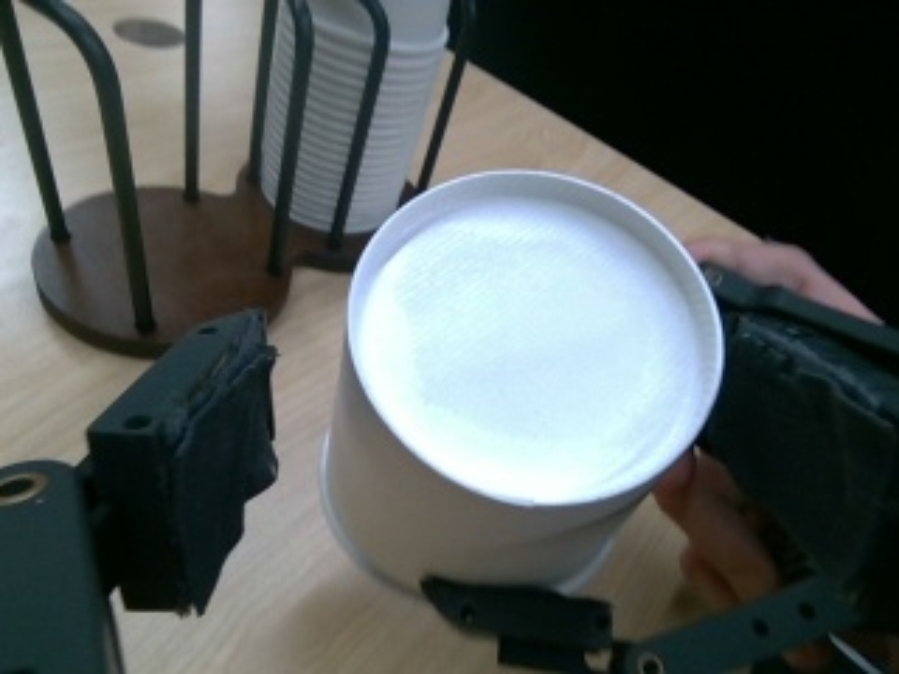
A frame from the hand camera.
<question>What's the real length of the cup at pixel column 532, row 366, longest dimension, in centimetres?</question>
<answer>8.0 centimetres.</answer>
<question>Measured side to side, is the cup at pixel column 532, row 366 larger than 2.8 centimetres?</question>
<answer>Yes.</answer>
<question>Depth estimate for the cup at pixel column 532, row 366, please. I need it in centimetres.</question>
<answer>9.3 centimetres.</answer>
